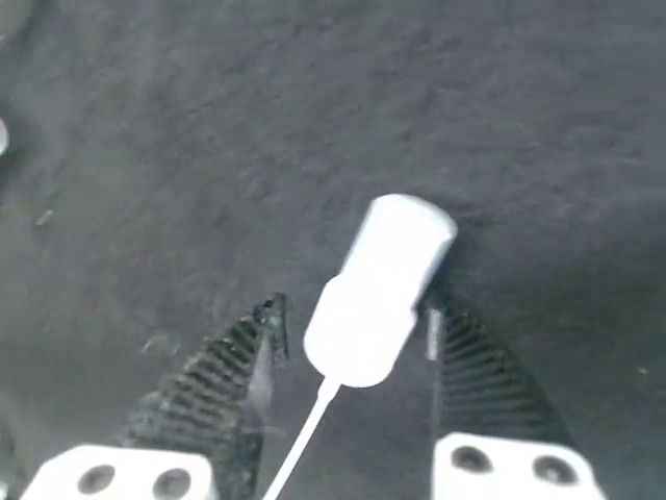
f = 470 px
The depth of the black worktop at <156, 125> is 114 mm.
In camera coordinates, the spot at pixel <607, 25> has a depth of 83 mm.
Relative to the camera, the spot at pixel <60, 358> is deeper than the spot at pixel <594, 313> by 59 mm.
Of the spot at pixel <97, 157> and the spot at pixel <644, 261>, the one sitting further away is the spot at pixel <97, 157>.
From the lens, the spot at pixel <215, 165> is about 115 mm away.
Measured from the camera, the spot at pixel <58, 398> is 182 mm away.
